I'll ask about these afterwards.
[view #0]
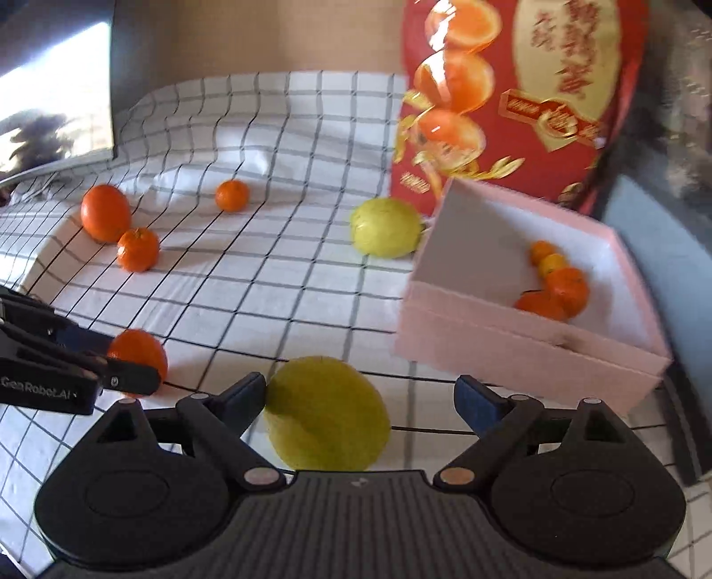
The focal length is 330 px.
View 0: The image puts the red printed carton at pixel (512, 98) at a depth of 26 centimetres.
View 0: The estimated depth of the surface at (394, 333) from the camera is 25 centimetres.
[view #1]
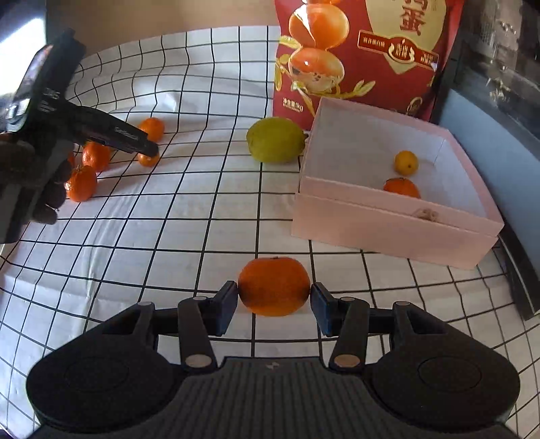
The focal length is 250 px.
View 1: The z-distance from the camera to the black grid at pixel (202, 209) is 25 centimetres.
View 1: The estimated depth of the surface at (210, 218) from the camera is 24 centimetres.
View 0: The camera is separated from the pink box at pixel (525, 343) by 18 centimetres.
